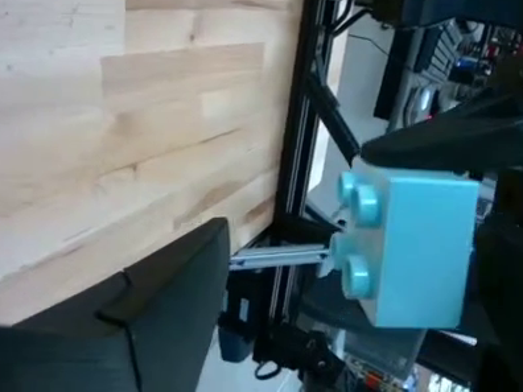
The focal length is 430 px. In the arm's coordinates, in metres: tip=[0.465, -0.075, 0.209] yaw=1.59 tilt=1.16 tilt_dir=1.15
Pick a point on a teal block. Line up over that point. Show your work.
Teal block: pixel (408, 246)
Spot straight below the gripper: left of the picture
Error right in the picture ≈ -0.010 m, ignoring height (the point only appears right of the landing spot because of the viewpoint)
Error up in the picture ≈ 0.016 m
Picture right, in the arm's axes = (cos(yaw), sin(yaw)) = (cos(1.59), sin(1.59)) = (-0.019, 1.000)
Picture up, in the arm's axes = (-sin(yaw), cos(yaw)) = (-1.000, -0.019)
Move = error right × picture right + error up × picture up = -0.010 × (-0.019, 1.000) + 0.016 × (-1.000, -0.019) = (-0.016, -0.010) m
New position = tip + move = (0.465, -0.075) + (-0.016, -0.010) = (0.449, -0.085) m
Distance to move = √((-0.016)² + (-0.010)²) = 0.019 m
Lined up already (within 0.02 m)? 0.019 < 0.02, so yes
